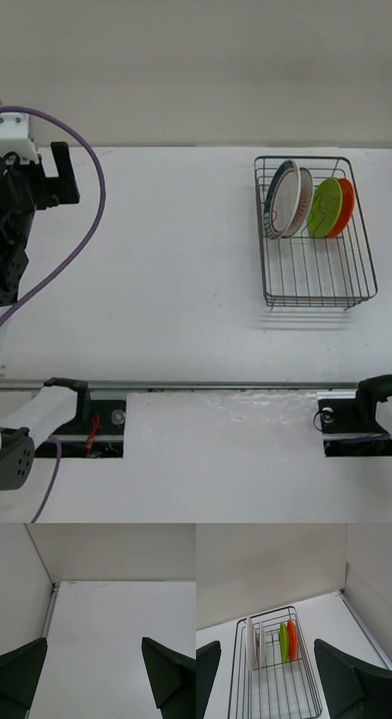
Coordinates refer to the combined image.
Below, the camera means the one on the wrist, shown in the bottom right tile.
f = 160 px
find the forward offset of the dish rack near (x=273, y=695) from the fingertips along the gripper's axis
Approximately 7.6 cm

